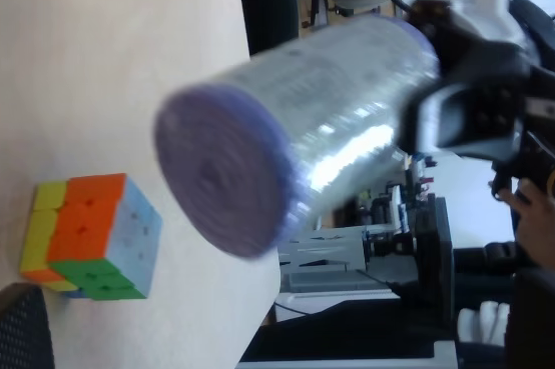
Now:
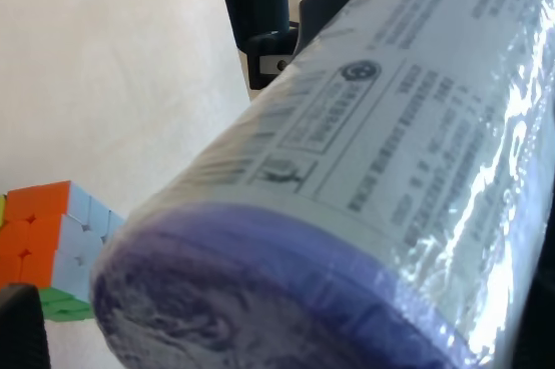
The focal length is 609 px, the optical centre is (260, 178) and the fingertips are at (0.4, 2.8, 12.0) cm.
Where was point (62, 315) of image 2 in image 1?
[103, 292]
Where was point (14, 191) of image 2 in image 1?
[76, 178]
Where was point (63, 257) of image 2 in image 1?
[115, 237]
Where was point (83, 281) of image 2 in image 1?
[127, 261]
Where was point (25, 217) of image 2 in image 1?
[84, 200]
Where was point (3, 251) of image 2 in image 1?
[62, 227]
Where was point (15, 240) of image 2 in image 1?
[74, 219]
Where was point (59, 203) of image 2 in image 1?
[115, 191]
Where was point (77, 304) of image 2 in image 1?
[120, 281]
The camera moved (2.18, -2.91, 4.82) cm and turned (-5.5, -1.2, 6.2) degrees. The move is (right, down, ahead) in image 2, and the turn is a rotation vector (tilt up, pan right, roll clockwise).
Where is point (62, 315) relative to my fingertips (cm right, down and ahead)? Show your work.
Same point in image 1: (103, 292)
Lens distortion: small
With the camera's turn undone = (103, 292) rotated by (5.5, 1.2, -6.2) degrees = (128, 247)
Shift in y = 247 - 315 = -68 px
Pixels from centre = 247 - 178 = 69 px
Depth = (focal length · move down - pixels from centre · move ahead) / shift = (609 · (-2.91) - 69 · 4.82) / (-68) = (-1772.19 - 332.58) / (-68) = -2104.77 / (-68) = 31.0 cm
Right of the camera ≈ -9.9 cm
Down from the camera ≈ 6.9 cm
From the fingertips = (right, down, depth) - fingertips = (-9.9, 6.9, 31.0) - (0.4, 2.8, 12.0) = (-10.3, 4.1, 19.0) cm
Between the fingers? no
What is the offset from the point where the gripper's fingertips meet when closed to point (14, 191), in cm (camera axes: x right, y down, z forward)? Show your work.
Same point in image 1: (76, 178)
Lens distortion: small
With the camera's turn undone = (76, 178) rotated by (5.5, 1.2, -6.2) degrees = (87, 139)
Shift in x = 87 - 14 = 73 px
Pixels from centre = 87 - 260 = -173 px
Depth = (focal length · move right - pixels from centre · move ahead) / shift = (609 · 2.18 - (-173) · 4.82) / 73 = (1327.62 - (-833.86)) / 73 = 2161.48 / 73 = 29.6 cm
Right of the camera ≈ -11.8 cm
Down from the camera ≈ 0.6 cm
From the fingertips = (right, down, depth) - fingertips = (-11.8, 0.6, 29.6) - (0.4, 2.8, 12.0) = (-12.2, -2.2, 17.6) cm
Between the fingers? no
